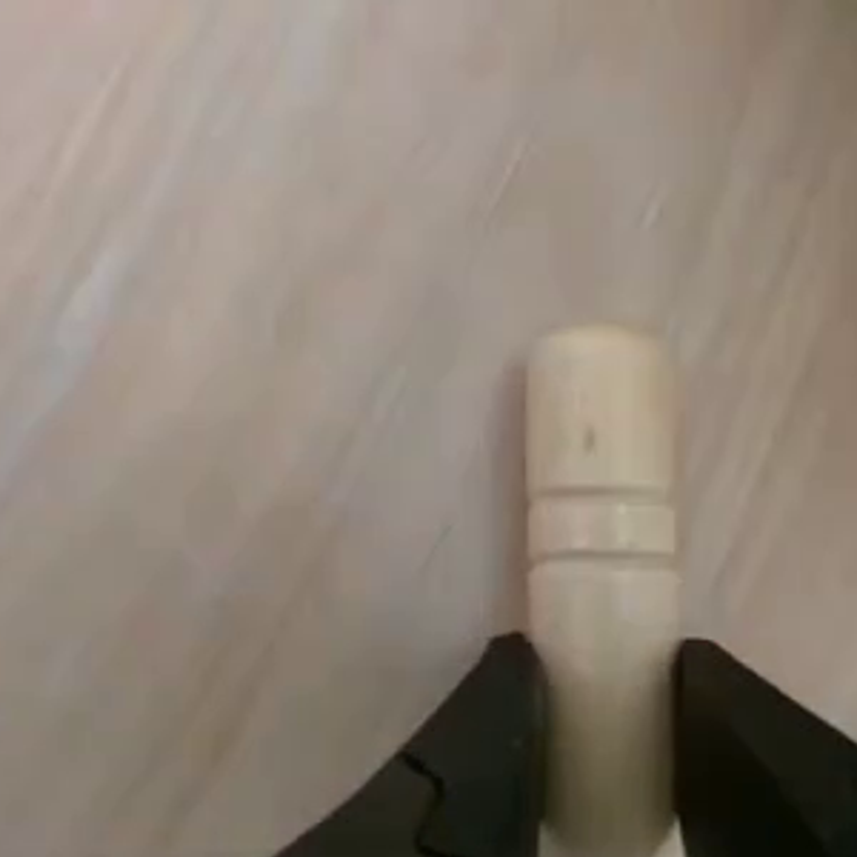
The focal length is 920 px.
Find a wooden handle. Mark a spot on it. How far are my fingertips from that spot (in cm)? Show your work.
Where the fingertips would meet: at (598, 675), depth ~ 10.9 cm
Wooden handle: at (601, 375), depth ~ 9.1 cm
Forward = object depth - fingertip depth = 9.1 - 10.9 = -1.8 cm
Right of the fingertips ~ -0.1 cm
Down from the fingertips ~ -3.3 cm
Total distance = sqrt(forward**2 + right**2 + down**2) = sqrt((-1.8)**2 + (-0.1)**2 + (-3.3)**2) = 3.8 cm
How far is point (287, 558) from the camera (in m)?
0.086
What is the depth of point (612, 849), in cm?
9.3
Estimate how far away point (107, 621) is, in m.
0.082
